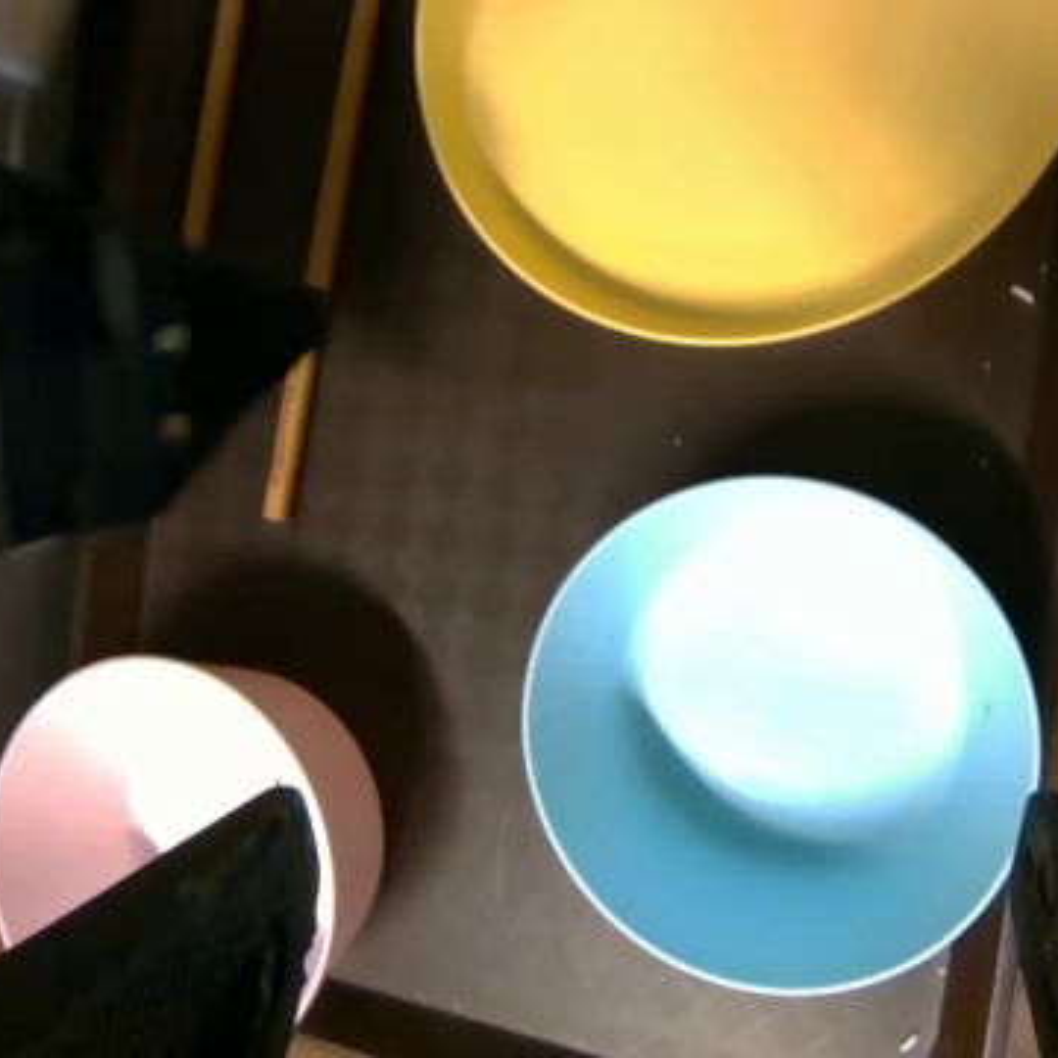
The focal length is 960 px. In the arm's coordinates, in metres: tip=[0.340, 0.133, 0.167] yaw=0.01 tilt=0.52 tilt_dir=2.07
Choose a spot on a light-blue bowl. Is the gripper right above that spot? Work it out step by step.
Light-blue bowl: pixel (789, 915)
Spot straight below the gripper: (819, 670)
Offset right in the picture: about -0.006 m
Offset up in the picture: about -0.061 m
Picture right, in the arm's axes = (cos(yaw), sin(yaw)) = (cos(0.01), sin(0.01)) = (1.000, 0.010)
Picture up, in the arm's axes = (-sin(yaw), cos(yaw)) = (-0.010, 1.000)
Move = offset right * picture right + offset up * picture up = -0.006 * (1.000, 0.010) + (-0.061) * (-0.010, 1.000) = (-0.005, -0.061) m
New position = tip + move = (0.340, 0.133) + (-0.005, -0.061) = (0.335, 0.072) m
Length of the move = sqrt((-0.005)^2 + (-0.061)^2) = 0.061 m
Lined up (within 0.02 m)? 0.061 >= 0.02, so no
